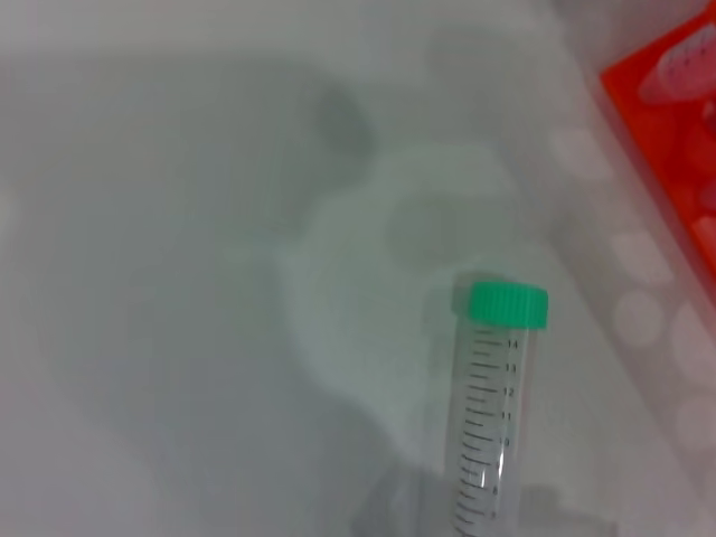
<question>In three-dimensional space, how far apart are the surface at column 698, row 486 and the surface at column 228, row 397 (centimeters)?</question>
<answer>roughly 14.7cm</answer>
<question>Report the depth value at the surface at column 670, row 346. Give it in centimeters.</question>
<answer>21.4cm, roughly.</answer>
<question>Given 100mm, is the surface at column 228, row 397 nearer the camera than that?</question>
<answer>No</answer>
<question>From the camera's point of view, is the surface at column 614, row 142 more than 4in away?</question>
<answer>Yes</answer>
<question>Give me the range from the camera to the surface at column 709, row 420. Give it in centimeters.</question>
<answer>21.5cm, roughly.</answer>
